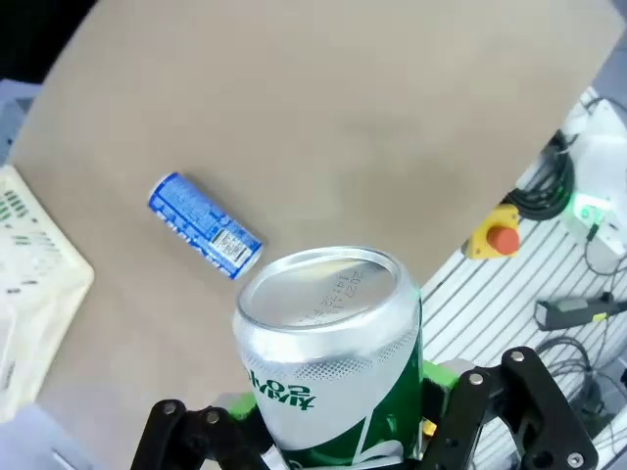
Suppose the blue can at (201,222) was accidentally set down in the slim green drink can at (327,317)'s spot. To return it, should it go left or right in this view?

left

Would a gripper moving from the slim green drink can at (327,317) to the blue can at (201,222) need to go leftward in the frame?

yes

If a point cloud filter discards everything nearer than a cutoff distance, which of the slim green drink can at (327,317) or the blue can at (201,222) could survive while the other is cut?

the blue can

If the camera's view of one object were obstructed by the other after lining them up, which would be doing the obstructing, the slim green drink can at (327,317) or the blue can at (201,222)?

the slim green drink can

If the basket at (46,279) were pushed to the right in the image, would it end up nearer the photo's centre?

yes

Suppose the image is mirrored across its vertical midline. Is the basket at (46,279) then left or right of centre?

right

